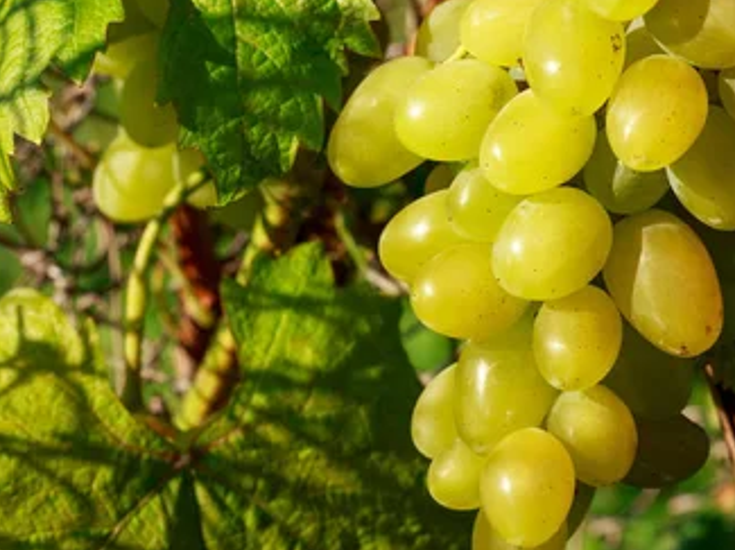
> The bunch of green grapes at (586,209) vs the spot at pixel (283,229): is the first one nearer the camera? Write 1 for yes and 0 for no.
1
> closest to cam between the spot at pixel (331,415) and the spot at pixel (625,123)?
The spot at pixel (625,123)
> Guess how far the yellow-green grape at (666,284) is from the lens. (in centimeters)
Approximately 40.8 cm
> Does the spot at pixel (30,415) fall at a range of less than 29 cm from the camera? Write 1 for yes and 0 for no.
0
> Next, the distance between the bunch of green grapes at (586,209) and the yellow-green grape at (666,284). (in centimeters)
Approximately 2.1 cm
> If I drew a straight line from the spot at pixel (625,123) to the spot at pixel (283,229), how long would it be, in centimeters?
Approximately 15.3 cm
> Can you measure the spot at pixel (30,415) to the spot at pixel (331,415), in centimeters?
Approximately 6.7 cm
